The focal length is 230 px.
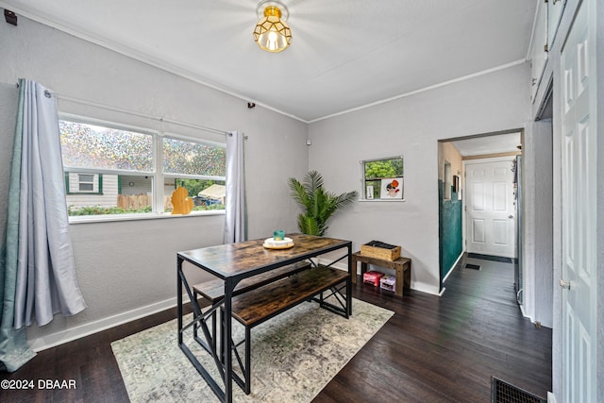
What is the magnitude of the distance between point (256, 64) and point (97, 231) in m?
2.33

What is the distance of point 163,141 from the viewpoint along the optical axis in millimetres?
2676

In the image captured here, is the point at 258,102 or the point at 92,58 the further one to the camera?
the point at 258,102

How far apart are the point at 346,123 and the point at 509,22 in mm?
2214

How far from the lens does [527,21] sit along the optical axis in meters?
1.92

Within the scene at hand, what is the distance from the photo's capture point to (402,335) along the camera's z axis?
214cm

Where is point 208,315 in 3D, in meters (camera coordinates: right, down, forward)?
(-0.67, 0.81, 1.64)

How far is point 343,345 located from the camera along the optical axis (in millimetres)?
1982

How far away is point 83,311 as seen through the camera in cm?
212

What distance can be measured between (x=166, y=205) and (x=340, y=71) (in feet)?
8.48

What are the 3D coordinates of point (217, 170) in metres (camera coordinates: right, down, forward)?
(-1.17, -0.43, 3.21)

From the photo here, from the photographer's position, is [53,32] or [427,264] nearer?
[53,32]

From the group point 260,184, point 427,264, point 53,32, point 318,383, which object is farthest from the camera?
point 260,184

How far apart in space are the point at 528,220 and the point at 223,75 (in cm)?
370

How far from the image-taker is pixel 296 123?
14.0ft

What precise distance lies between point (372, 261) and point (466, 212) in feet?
12.2

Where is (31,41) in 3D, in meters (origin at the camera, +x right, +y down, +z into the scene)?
(-2.19, -1.29, 1.87)

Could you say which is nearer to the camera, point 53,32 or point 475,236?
point 53,32

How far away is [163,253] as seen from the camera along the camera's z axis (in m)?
2.62

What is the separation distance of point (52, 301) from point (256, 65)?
2920mm

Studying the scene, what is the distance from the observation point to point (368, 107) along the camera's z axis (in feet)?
11.9

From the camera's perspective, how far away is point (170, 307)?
267 cm

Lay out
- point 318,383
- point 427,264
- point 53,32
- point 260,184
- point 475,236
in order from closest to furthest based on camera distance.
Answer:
point 318,383
point 53,32
point 427,264
point 260,184
point 475,236
